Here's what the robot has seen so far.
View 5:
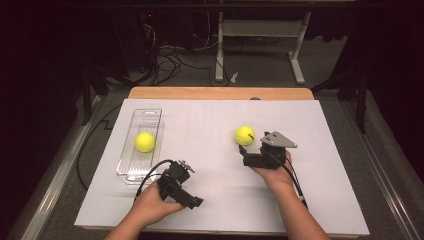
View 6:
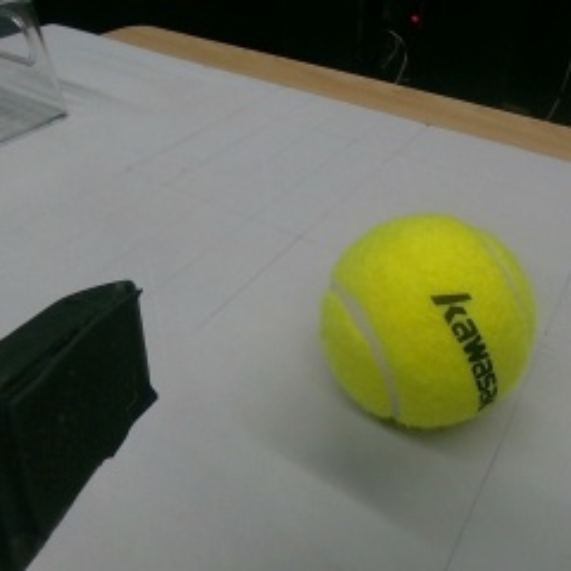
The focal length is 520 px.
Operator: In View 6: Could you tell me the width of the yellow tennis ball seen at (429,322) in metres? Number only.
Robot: 0.060
